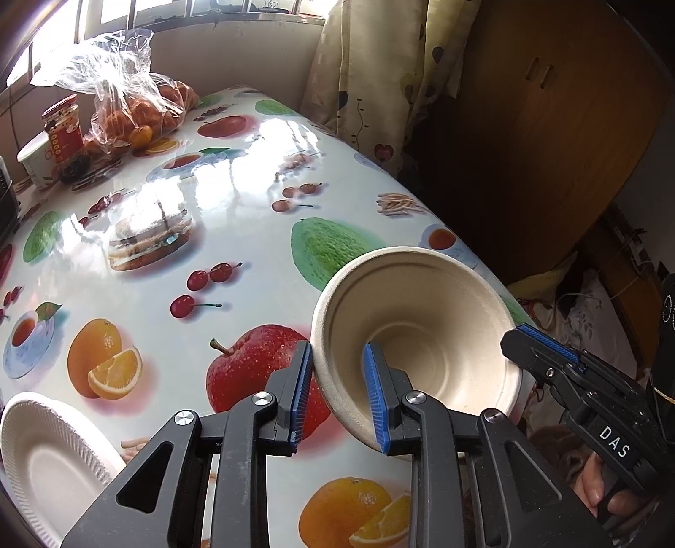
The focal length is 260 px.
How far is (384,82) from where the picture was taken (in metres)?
0.398

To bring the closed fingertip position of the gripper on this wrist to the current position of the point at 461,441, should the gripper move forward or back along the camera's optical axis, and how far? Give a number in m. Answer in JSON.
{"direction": "back", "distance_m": 0.068}

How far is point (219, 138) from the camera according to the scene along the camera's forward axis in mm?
314

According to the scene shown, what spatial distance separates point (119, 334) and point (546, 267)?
40.30 inches

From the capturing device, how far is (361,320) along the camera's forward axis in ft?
0.509

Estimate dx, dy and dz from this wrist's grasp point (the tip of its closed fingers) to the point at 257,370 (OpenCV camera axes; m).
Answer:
(-0.052, 0.023, 0.030)

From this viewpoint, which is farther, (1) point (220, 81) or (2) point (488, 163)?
(2) point (488, 163)

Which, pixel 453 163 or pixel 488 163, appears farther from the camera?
pixel 453 163

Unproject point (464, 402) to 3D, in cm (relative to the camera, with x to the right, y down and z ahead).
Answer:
(8.3, 7.7, 14.0)

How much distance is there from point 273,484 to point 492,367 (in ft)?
0.513

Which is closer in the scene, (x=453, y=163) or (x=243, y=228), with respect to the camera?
(x=243, y=228)

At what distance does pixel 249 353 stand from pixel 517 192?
88.0cm

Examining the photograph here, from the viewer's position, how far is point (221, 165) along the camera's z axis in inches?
10.83

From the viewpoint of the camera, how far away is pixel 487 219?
2.542 feet

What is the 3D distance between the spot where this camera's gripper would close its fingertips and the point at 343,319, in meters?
0.020

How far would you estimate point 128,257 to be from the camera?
179 mm

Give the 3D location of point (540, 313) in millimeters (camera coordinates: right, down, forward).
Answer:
(692, 103, 673)

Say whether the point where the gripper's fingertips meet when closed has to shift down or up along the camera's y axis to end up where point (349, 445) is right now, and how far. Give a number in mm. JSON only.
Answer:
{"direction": "down", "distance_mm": 70}

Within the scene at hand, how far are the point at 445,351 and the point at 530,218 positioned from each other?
0.779 meters

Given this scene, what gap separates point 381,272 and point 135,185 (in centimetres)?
30.3

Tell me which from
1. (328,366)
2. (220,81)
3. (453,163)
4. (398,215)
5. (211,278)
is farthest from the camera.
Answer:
(453,163)

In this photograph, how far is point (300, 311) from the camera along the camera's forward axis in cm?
19.2

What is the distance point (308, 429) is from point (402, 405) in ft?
0.312

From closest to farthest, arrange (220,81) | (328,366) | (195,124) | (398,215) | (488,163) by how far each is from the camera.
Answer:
1. (328,366)
2. (398,215)
3. (195,124)
4. (220,81)
5. (488,163)

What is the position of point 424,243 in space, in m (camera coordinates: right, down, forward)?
(0.092, -0.042, 0.258)

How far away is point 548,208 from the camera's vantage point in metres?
0.586

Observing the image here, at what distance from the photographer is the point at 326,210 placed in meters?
0.259
